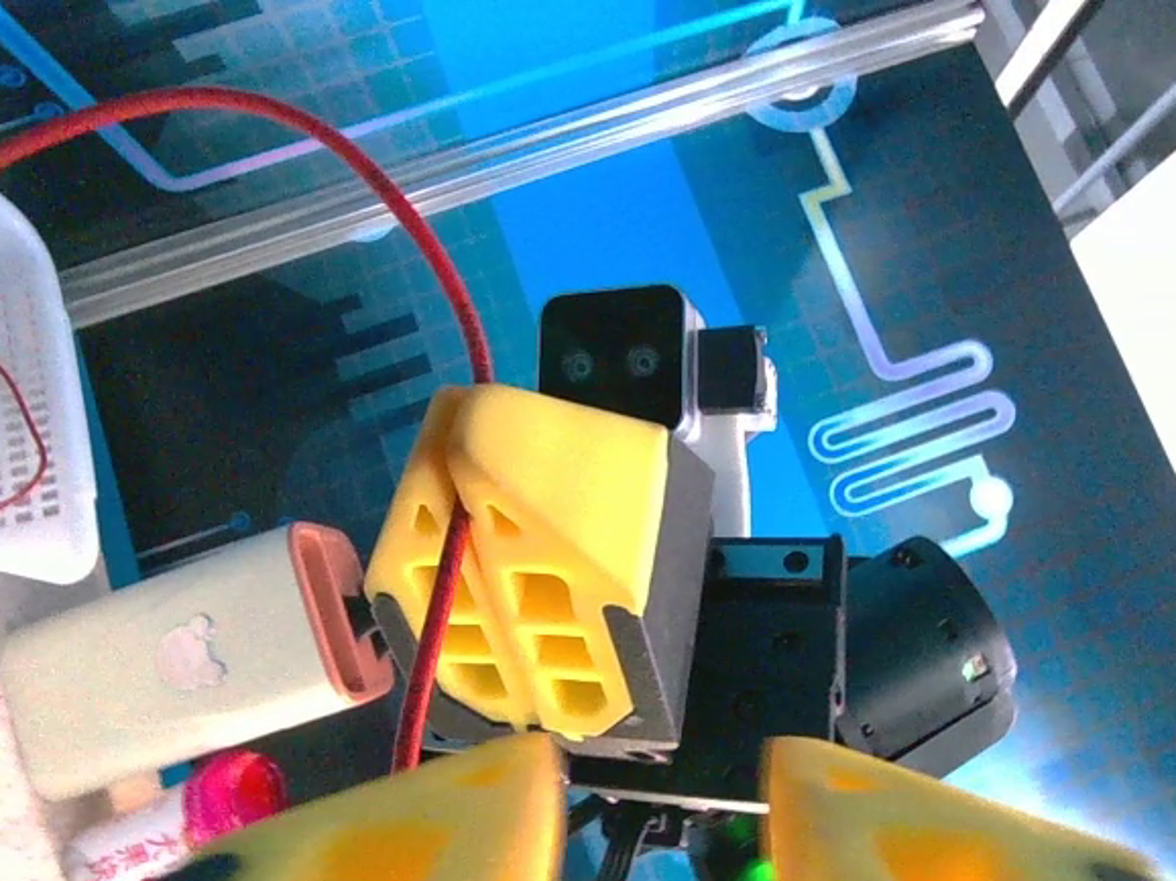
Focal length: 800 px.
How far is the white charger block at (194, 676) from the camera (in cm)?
52.6
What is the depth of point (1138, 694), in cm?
71.1
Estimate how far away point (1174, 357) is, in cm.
165.8
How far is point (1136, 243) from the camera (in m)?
1.762
